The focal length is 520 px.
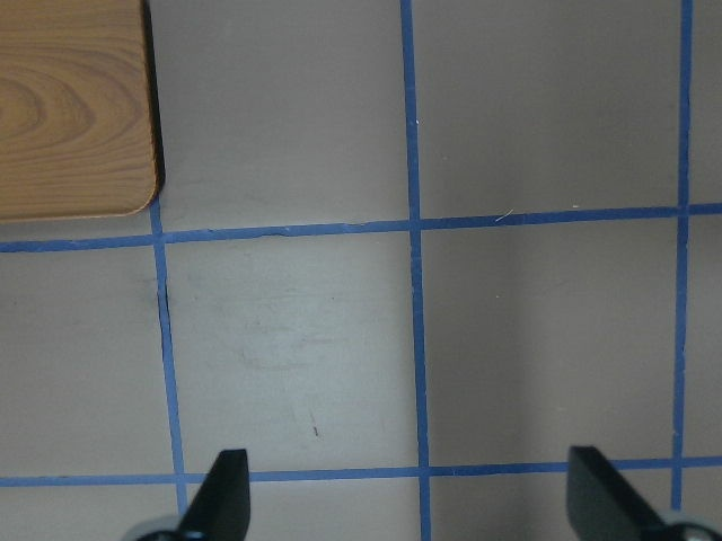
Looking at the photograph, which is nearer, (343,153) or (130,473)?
(343,153)

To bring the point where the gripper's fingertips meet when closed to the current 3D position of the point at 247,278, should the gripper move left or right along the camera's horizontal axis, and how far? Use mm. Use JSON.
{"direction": "left", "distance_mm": 123}

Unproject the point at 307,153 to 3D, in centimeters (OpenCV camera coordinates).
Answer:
(-5.3, -10.6, 47.6)

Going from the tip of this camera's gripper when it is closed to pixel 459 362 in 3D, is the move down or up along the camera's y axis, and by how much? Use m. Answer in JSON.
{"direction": "down", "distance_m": 0.029}

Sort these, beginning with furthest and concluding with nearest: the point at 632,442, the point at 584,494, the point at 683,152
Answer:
the point at 632,442
the point at 683,152
the point at 584,494

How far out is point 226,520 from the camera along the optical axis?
0.402 ft

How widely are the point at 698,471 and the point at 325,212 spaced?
0.43 metres

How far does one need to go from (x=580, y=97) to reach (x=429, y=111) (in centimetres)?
13.4

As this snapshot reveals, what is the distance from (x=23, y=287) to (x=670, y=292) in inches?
24.02

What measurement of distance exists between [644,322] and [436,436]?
22.1 cm

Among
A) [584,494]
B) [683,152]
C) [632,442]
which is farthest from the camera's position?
[632,442]

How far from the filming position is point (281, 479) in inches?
20.18

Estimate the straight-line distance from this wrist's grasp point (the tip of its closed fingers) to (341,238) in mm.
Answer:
337

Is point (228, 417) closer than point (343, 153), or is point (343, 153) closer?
point (343, 153)

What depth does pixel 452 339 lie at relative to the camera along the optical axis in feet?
1.61

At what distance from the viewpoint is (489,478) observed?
0.50 metres

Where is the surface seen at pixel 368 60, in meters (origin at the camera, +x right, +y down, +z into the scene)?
(0.002, -0.187, 0.465)

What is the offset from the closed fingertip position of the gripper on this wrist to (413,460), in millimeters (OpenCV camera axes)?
(34, 127, 345)

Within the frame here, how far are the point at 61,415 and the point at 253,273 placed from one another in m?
0.24

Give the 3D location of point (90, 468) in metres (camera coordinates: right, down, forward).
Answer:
(-0.274, 0.198, 0.518)

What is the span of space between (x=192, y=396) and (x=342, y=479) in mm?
167

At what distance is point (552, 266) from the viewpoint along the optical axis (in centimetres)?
47.9

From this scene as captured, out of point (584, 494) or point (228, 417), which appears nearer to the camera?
point (584, 494)

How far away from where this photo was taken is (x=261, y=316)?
495mm

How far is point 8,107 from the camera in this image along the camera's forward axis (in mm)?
479

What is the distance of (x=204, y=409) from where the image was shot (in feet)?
1.67

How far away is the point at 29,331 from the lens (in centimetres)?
50.5
